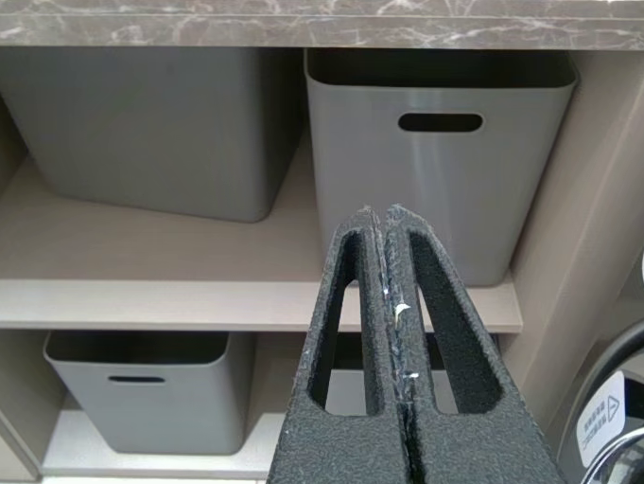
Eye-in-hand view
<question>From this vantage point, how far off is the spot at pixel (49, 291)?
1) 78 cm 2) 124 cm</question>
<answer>1</answer>
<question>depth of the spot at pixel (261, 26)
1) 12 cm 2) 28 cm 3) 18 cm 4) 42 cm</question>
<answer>4</answer>
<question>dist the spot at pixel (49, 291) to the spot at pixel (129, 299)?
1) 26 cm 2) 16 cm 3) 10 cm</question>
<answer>3</answer>
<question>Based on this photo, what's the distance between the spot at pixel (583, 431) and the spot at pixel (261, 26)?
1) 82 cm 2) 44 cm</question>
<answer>2</answer>
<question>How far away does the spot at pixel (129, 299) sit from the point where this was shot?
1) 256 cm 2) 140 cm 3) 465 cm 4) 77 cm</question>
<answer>4</answer>
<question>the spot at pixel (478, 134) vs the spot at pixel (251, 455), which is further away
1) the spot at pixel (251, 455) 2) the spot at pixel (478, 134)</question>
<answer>1</answer>
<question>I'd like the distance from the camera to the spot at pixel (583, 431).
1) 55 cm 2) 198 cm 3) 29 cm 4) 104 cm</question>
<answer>1</answer>
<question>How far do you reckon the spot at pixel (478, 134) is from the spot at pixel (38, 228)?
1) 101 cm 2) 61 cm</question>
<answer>2</answer>
